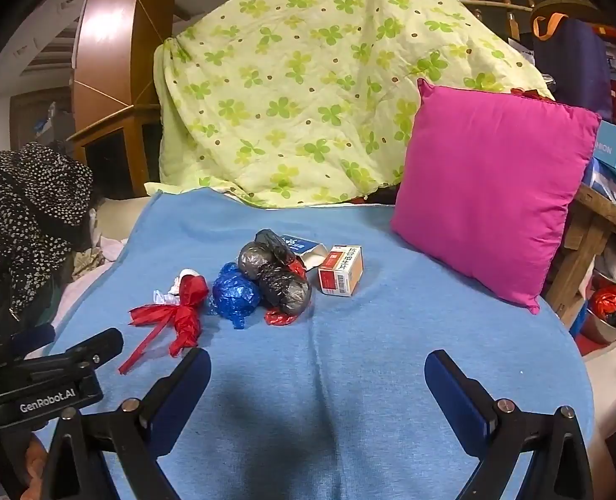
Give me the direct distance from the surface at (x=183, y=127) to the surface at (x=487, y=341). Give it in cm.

The estimated distance from the surface at (x=487, y=341) to the surface at (x=183, y=127) is 121 cm.

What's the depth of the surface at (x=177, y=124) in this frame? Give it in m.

The distance between the lens and the surface at (x=177, y=124) is 0.91 m.

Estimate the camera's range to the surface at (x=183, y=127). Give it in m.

The distance between the lens and the surface at (x=183, y=127) is 0.92 m.

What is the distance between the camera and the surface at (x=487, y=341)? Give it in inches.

Along the camera's viewing axis, the surface at (x=487, y=341) is 11 in out.

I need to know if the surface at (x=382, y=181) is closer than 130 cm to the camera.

yes

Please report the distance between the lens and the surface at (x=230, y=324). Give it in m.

The surface at (x=230, y=324) appears at a camera distance of 0.35 m.

